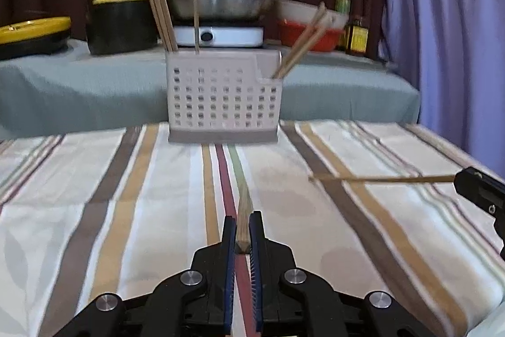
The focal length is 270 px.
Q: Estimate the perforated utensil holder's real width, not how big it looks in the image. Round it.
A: about 7 in
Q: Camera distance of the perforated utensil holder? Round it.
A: about 16 in
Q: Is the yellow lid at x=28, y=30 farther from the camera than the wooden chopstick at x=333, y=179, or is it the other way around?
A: the yellow lid
